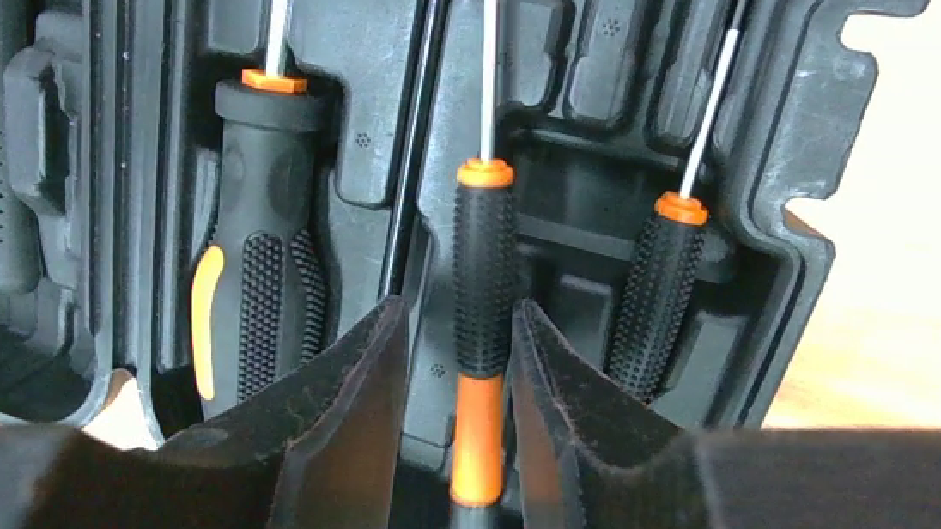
- If the small screwdriver at (670, 241) and the orange-and-black screwdriver at (483, 200) swapped places, which way would the small screwdriver at (670, 241) have to move across the image, right or left?
- left
- Counting items across the picture from one side, which side, right or left, should you count from for the orange-and-black screwdriver at (483, 200) to be counted before the small screwdriver at (670, 241)?
- left
